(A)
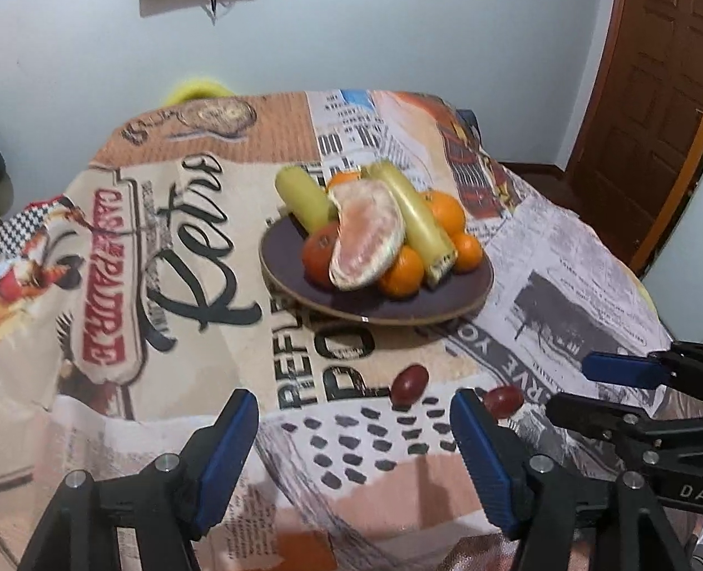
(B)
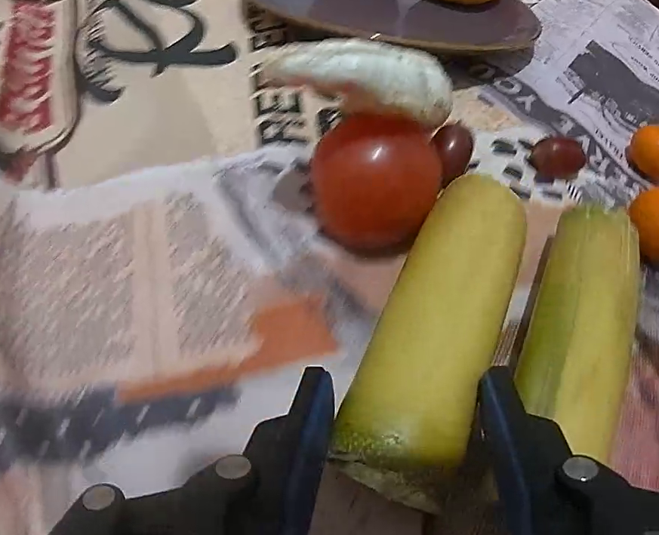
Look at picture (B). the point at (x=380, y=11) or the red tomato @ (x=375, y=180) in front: red tomato @ (x=375, y=180)
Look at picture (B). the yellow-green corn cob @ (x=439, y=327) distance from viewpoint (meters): 0.114
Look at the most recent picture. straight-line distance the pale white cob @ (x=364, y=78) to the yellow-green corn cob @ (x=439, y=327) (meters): 0.072
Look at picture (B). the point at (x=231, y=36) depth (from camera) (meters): 0.237
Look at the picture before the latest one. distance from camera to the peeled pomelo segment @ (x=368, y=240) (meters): 0.213
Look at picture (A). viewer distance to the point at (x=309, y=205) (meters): 0.285
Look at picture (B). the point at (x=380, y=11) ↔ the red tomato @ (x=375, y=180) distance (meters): 0.178
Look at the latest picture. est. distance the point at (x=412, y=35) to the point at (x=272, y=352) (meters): 0.199
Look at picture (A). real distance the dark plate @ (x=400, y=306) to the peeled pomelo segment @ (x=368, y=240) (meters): 0.057
